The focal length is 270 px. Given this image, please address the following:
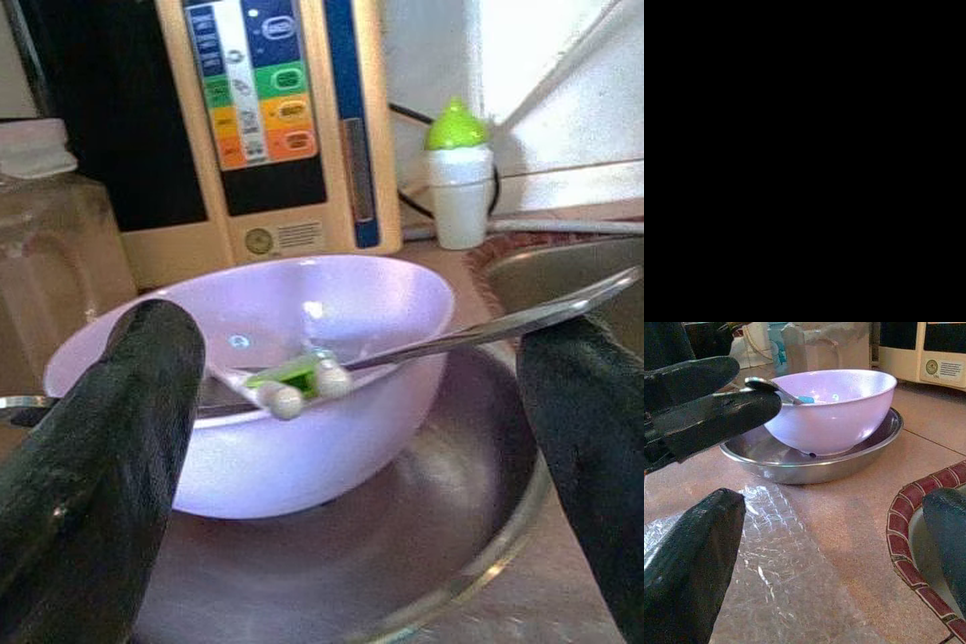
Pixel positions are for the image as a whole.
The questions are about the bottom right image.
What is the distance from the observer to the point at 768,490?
240 millimetres

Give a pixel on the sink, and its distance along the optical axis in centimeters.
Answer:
(915, 507), 20.7 centimeters

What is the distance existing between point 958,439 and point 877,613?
218 mm

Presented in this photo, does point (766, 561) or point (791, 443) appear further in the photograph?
point (791, 443)

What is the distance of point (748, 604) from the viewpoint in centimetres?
14.8

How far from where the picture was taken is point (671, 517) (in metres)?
0.228

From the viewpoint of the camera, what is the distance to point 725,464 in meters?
0.291

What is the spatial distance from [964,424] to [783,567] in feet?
0.875

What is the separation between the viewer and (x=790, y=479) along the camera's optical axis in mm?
230

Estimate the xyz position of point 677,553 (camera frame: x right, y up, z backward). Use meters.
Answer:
(-0.029, -0.016, -0.062)

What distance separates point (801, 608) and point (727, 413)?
0.113 metres

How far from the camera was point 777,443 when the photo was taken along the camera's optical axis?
0.984 ft

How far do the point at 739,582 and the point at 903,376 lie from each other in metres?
0.391

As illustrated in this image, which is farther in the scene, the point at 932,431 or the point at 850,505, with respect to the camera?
the point at 932,431

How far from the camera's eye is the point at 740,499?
95 millimetres

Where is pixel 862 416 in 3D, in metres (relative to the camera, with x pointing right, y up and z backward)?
(0.047, 0.054, -0.219)

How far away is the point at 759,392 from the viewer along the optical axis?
162mm

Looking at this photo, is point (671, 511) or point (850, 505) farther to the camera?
point (671, 511)
